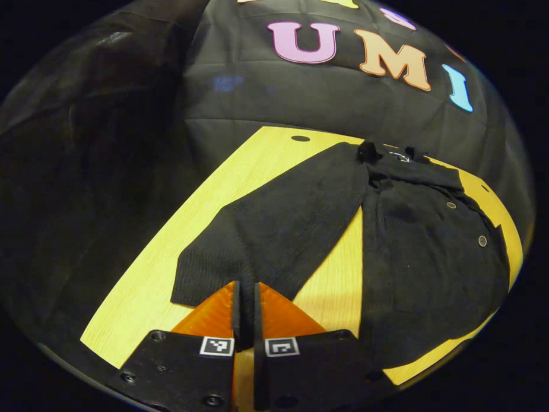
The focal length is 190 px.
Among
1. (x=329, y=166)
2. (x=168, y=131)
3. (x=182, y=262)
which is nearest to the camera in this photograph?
(x=182, y=262)

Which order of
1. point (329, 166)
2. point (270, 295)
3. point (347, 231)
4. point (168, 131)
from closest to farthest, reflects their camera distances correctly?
point (270, 295) → point (347, 231) → point (329, 166) → point (168, 131)

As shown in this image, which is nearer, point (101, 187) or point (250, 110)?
point (101, 187)

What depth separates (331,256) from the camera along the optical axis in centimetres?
17.3

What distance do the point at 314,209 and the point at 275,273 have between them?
10.6cm

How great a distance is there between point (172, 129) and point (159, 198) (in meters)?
0.354

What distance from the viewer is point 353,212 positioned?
0.220m

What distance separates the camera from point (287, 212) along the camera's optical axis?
0.219 meters

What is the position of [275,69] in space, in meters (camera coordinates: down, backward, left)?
(-0.661, -0.607, -0.028)

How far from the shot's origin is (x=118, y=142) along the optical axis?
36.6cm

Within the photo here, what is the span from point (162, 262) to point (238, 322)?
0.113m

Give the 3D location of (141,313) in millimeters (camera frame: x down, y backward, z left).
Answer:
(101, -99, 103)

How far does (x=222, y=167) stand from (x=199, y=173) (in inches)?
26.96

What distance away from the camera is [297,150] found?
1.342 ft

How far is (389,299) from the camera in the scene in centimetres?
12.5

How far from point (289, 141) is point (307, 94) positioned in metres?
0.399

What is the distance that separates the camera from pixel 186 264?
14.8cm

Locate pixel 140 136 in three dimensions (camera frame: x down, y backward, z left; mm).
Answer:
(-265, -465, 432)

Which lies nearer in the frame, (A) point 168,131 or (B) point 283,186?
(B) point 283,186

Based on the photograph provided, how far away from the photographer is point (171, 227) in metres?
0.189

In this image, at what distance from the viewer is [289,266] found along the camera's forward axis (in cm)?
15.9

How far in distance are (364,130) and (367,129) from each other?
0.62 inches

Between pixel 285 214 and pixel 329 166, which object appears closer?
pixel 285 214
